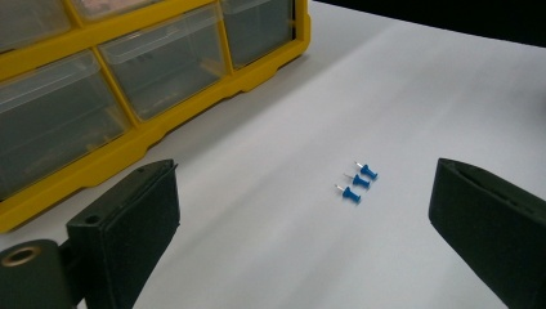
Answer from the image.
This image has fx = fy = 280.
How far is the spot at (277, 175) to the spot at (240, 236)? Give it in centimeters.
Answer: 6.3
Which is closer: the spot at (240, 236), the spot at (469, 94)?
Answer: spot at (240, 236)
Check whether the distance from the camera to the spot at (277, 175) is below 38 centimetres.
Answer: yep
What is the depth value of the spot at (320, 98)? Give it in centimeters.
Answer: 32.0
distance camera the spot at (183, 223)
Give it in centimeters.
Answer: 21.6
